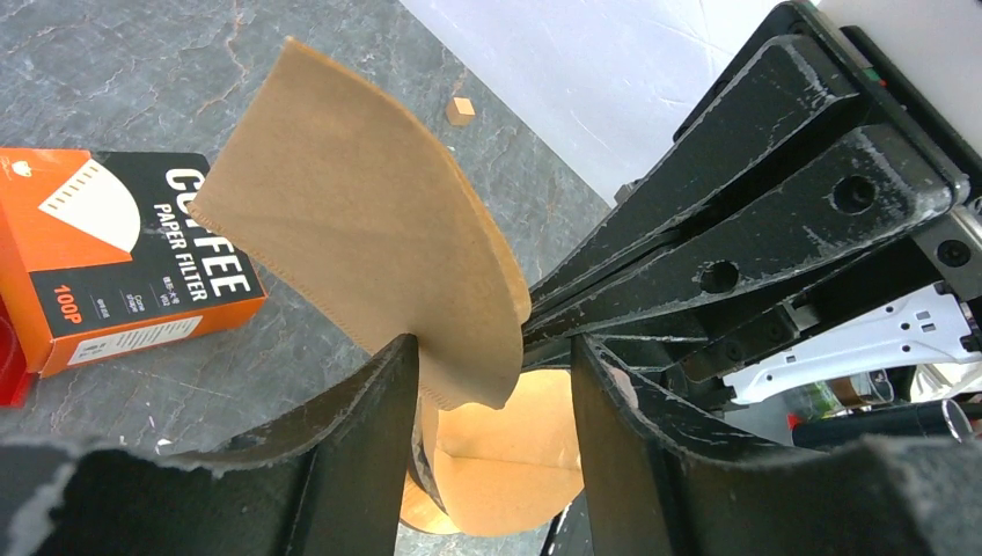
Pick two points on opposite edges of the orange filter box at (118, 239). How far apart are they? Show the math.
True size ≈ 13.9 cm
Opposite edges: (95, 152), (146, 346)
Size in pixels = √((146 - 95)² + (346 - 152)²) = 201 px
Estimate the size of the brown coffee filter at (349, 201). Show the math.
True size ≈ 8.7 cm
Opposite edges: (242, 119), (520, 333)
Size in pixels = √((520 - 242)² + (333 - 119)²) = 351 px
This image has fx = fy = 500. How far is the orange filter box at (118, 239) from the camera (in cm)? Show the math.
Depth = focal length · true size / size in pixels = 500 · 13.9 / 201 = 34.6 cm
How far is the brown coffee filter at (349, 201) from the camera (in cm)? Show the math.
Depth = focal length · true size / size in pixels = 500 · 8.7 / 351 = 12.4 cm
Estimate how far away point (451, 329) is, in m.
0.138
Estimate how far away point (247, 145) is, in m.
0.121
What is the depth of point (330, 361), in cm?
44.8
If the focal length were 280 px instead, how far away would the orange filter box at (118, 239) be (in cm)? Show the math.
Depth = focal length · true size / size in pixels = 280 · 13.9 / 201 = 19.4 cm
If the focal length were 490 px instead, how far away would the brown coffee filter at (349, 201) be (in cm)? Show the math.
Depth = focal length · true size / size in pixels = 490 · 8.7 / 351 = 12.1 cm
